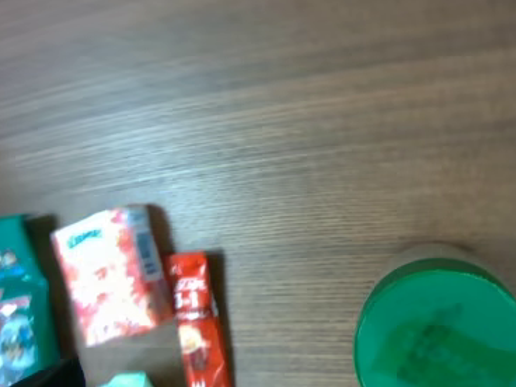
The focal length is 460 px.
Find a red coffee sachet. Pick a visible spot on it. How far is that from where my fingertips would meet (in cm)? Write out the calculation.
Where the fingertips would meet: pixel (301, 384), depth ≈ 9.5 cm
Red coffee sachet: pixel (209, 380), depth ≈ 27.0 cm
Ahead = object depth − fingertip depth = 27.0 − 9.5 = 17.5 cm
Right of the fingertips ≈ -5.5 cm
Down from the fingertips ≈ 6.2 cm
Total distance = √(ahead² + right² + down²) = √(17.5² + (-5.5)² + 6.2²) = 19.4 cm
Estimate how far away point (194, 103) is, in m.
0.28
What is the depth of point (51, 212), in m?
0.31
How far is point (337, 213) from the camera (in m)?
0.26
